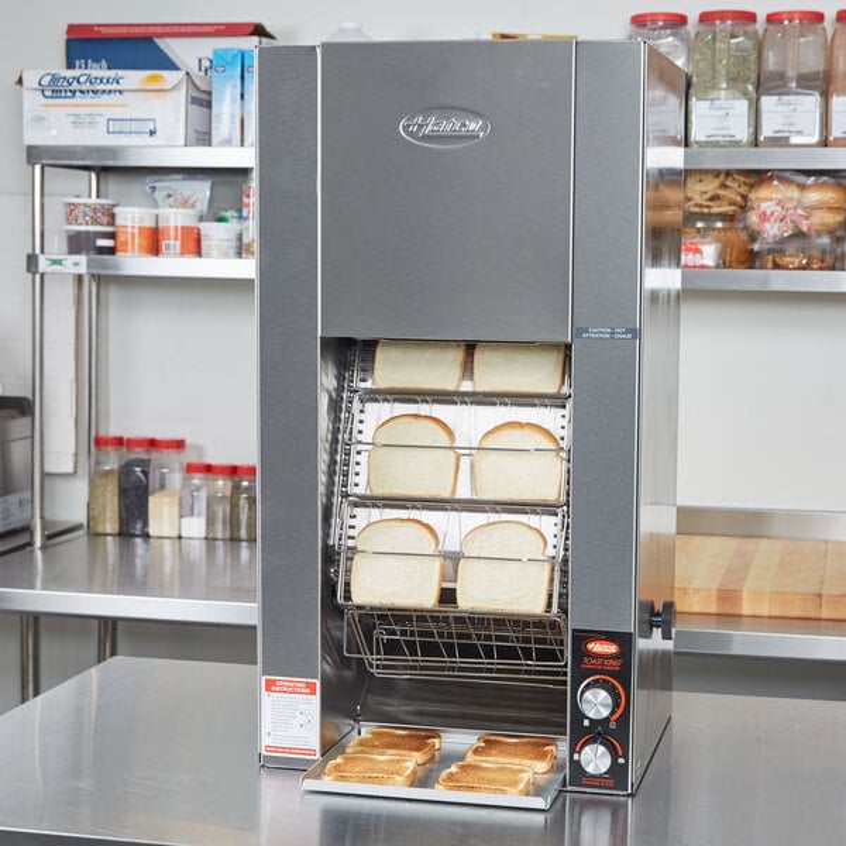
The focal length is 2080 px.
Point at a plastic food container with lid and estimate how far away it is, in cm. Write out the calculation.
Pixel: (793, 79)
Opposite edges: (788, 145), (797, 10)
Size in pixels = sqrt((797 - 788)^2 + (145 - 10)^2) = 135 px
True size: about 23.0 cm
Distance from the camera = focal length * true size / size in pixels = 2080 * 23.0 / 135 = 354.4 cm
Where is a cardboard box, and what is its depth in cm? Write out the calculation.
Pixel: (155, 45)
Opposite edges: (65, 50), (272, 37)
Size in pixels = sqrt((272 - 65)^2 + (50 - 37)^2) = 207 px
True size: about 38.9 cm
Distance from the camera = focal length * true size / size in pixels = 2080 * 38.9 / 207 = 390.9 cm
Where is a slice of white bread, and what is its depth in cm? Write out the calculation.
Pixel: (487, 779)
Opposite edges: (437, 776), (533, 780)
Size in pixels = sqrt((533 - 437)^2 + (780 - 776)^2) = 96 px
True size: about 10.3 cm
Distance from the camera = focal length * true size / size in pixels = 2080 * 10.3 / 96 = 223.2 cm
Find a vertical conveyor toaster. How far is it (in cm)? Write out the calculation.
Pixel: (471, 272)
Opposite edges: (466, 47), (466, 797)
Size in pixels = 797 - 47 = 750 px
True size: about 81.2 cm
Distance from the camera = focal length * true size / size in pixels = 2080 * 81.2 / 750 = 225.2 cm
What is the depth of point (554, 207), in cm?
221.1
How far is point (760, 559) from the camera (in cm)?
357.1
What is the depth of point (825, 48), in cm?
355.0
